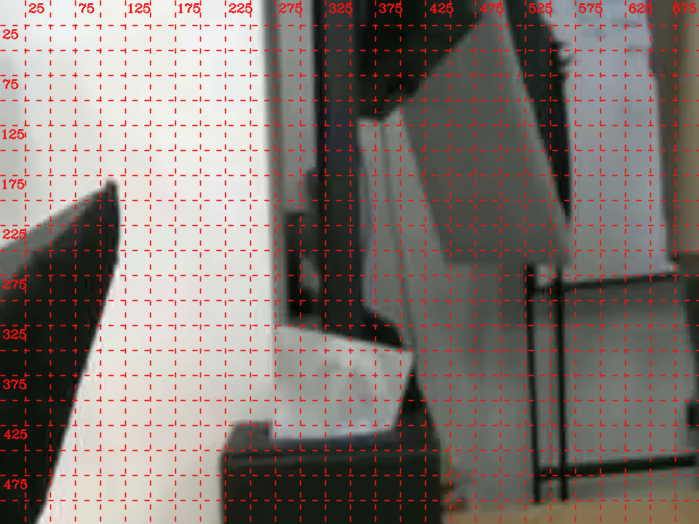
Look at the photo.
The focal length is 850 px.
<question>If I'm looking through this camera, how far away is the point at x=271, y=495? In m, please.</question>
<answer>0.75 m</answer>
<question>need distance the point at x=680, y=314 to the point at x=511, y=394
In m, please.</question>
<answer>0.65 m</answer>
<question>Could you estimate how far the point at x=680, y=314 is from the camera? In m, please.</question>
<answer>3.05 m</answer>
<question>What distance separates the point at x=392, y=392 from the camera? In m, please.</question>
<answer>0.80 m</answer>
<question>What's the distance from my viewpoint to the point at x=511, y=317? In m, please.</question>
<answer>3.19 m</answer>
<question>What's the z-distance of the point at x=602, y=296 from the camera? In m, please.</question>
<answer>3.06 m</answer>
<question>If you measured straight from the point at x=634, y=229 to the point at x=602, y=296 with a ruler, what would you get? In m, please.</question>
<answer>0.23 m</answer>
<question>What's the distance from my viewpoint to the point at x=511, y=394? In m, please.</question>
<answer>3.20 m</answer>
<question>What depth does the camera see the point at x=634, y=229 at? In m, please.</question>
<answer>2.93 m</answer>
